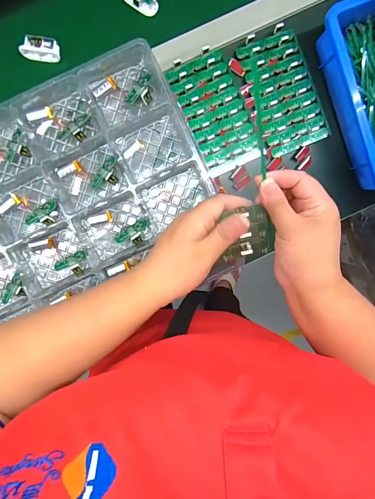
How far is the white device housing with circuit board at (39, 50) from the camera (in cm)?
49.5
